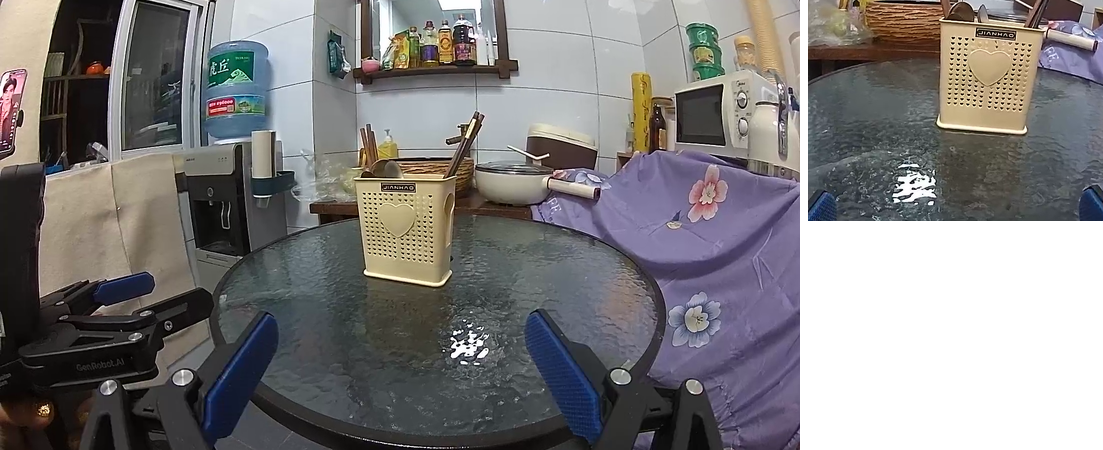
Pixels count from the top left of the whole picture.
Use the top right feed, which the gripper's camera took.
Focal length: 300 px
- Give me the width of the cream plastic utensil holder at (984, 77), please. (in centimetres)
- 13.1 cm
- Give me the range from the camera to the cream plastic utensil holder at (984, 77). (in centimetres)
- 41.1 cm
